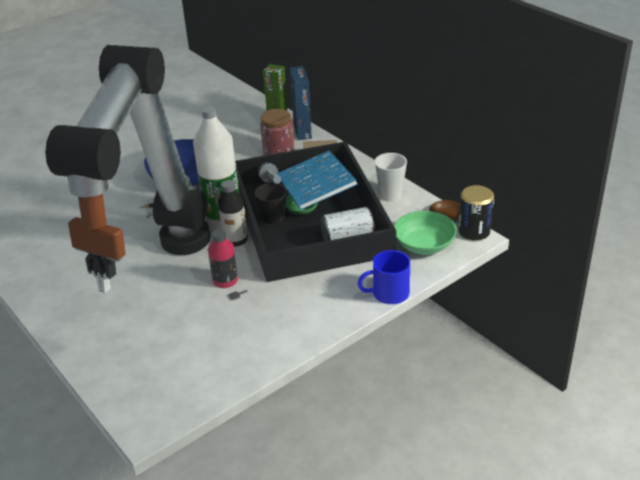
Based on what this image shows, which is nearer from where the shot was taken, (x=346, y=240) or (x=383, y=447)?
(x=346, y=240)

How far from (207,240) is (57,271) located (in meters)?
0.346

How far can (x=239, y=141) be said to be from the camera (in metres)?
2.387

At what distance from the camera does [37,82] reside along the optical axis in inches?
107.37

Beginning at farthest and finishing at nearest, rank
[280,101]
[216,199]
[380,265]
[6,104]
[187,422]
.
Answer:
[6,104] > [280,101] > [216,199] > [380,265] > [187,422]

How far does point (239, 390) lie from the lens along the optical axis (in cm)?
165.3

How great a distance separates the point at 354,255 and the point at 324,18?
1.118m

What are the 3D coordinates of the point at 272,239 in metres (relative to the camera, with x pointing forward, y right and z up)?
(2.021, -0.111, 0.001)

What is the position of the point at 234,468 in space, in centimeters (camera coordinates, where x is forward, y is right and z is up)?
(241.7, -24.0, -64.0)

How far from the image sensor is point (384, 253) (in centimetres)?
183.8

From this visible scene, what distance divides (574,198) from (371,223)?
1.981ft

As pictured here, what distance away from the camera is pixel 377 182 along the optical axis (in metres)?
2.197

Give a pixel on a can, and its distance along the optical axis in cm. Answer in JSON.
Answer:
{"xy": [475, 213], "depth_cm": 193.6}

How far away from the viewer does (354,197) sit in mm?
2143

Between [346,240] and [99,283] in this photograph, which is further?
[346,240]

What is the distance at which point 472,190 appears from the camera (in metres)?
1.958

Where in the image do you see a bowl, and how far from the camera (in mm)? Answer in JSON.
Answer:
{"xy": [446, 208], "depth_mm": 2087}

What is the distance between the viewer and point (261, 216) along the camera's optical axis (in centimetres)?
209.6

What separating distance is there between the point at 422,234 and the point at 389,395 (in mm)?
769
